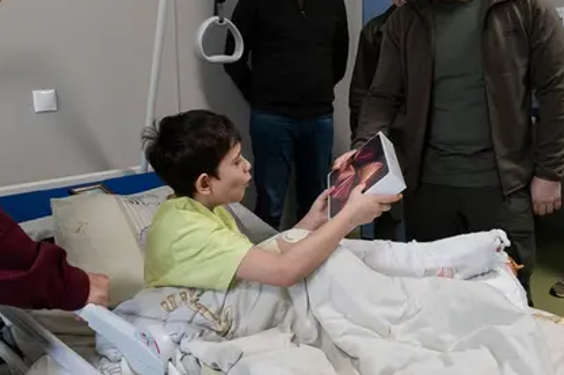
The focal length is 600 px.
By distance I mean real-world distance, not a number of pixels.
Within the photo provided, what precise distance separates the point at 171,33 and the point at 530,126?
1.49 meters

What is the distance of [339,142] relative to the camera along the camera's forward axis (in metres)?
3.57

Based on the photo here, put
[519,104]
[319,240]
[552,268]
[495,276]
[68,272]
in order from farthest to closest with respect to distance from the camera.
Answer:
1. [552,268]
2. [519,104]
3. [495,276]
4. [319,240]
5. [68,272]

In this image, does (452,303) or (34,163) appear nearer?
(452,303)

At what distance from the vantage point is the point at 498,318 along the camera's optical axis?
1205 millimetres

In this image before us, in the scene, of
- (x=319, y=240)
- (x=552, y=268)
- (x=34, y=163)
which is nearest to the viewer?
(x=319, y=240)

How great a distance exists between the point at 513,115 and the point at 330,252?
2.68 ft

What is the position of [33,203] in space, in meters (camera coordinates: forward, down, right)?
(1.84, 0.05, -0.77)

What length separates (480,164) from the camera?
1820 mm

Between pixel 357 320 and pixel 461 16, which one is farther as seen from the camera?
pixel 461 16

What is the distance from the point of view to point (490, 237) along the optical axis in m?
1.51

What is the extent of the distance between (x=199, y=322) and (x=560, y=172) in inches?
46.2

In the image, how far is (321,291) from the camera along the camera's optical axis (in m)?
1.30

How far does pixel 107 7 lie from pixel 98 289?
1593 mm

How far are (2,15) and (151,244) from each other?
1153 millimetres

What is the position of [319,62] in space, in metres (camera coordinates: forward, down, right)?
(2.69, -0.56, 0.17)

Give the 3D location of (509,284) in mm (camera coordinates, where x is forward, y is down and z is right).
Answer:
(1457, 234, 545)

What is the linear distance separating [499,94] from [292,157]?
48.0 inches

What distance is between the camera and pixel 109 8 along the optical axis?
7.50 feet

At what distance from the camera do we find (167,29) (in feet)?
8.19

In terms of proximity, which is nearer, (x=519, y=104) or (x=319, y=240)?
(x=319, y=240)

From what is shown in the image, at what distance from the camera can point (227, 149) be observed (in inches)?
53.6

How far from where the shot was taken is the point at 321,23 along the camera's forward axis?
8.83ft
